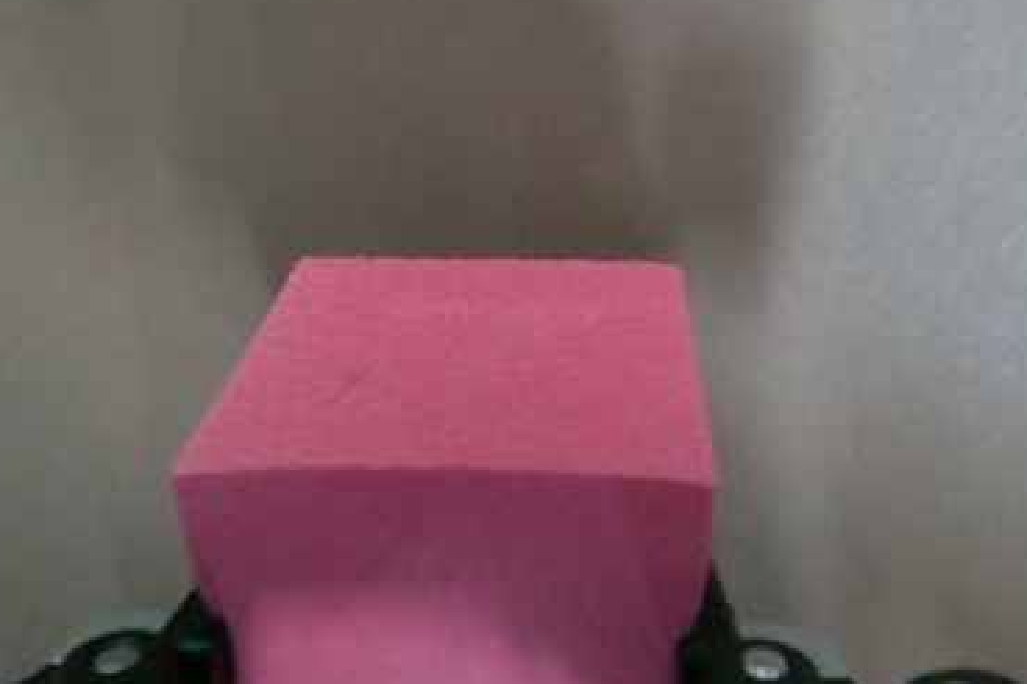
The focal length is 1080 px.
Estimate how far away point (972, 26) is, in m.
0.170
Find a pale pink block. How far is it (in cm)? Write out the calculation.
Position in the image: (443, 485)
Edge pixels: (190, 553), (708, 553)
Size in the image = 708 - 190 = 518 px
Physical size ≈ 5.9 cm
Depth = focal length * physical size / size in the image = 1080 * 5.9 / 518 = 12.3 cm
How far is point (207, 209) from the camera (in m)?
0.203
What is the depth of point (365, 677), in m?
0.129
